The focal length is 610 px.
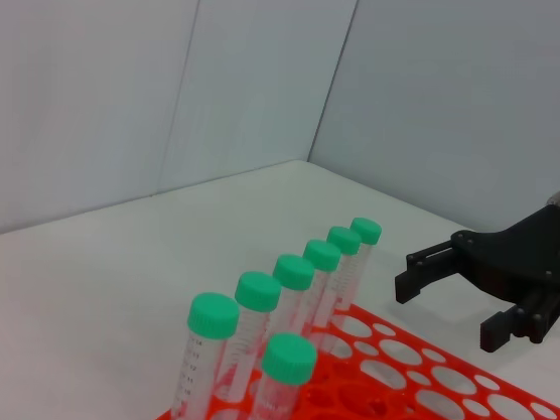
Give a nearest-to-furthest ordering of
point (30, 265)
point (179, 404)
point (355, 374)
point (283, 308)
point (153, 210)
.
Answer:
point (179, 404)
point (283, 308)
point (355, 374)
point (30, 265)
point (153, 210)

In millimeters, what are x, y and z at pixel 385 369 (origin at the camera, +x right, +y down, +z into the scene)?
(70, 106, 409)

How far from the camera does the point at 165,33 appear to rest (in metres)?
0.577

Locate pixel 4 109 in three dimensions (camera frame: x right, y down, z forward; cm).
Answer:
(-20.4, -7.5, 45.7)

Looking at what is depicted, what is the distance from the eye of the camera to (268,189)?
807 mm

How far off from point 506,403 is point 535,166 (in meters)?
0.484

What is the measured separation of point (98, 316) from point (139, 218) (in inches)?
7.38

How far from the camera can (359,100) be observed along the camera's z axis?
94.5 centimetres

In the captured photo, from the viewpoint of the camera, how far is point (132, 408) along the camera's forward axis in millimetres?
358

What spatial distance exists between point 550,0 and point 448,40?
0.133m

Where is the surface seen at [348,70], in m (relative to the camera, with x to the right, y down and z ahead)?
(0.105, -0.213, 0.942)

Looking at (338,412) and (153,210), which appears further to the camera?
(153,210)

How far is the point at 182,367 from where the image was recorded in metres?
0.265

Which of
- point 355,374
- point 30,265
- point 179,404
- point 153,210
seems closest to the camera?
point 179,404

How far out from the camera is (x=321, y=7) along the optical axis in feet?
2.701

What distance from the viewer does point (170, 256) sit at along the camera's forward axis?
21.65 inches

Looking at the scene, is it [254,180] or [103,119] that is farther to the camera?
[254,180]

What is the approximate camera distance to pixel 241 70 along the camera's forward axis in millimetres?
717

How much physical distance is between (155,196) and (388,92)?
16.62 inches

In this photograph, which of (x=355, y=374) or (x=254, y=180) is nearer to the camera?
(x=355, y=374)

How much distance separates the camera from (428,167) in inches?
36.26

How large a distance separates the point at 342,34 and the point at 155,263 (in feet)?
1.746

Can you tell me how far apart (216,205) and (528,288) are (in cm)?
36.3
